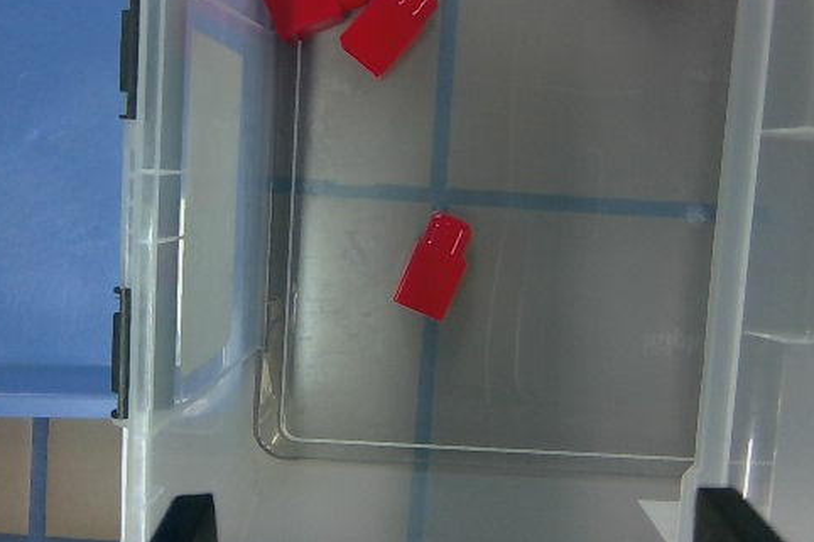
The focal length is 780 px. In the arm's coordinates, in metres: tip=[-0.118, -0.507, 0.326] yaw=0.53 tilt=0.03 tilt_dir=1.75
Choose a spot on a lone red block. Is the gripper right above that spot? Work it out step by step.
Lone red block: pixel (436, 267)
Where the gripper would land: (406, 287)
Gap right in the image ~ 0.017 m
Gap up in the image ~ 0.011 m
Image right, in the arm's axes = (cos(yaw), sin(yaw)) = (cos(0.53), sin(0.53)) = (0.863, 0.506)
Image up, in the arm's axes = (-sin(yaw), cos(yaw)) = (-0.506, 0.863)
Move = gap right * image right + gap up * image up = 0.017 * (0.863, 0.506) + 0.011 * (-0.506, 0.863) = (0.009, 0.018) m
Goal = tip + move = (-0.118, -0.507) + (0.009, 0.018) = (-0.109, -0.489) m
Length of the move = sqrt(0.009**2 + 0.018**2) = 0.02012 m
Lined up (within 0.02 m)? 0.02012 >= 0.02, so no
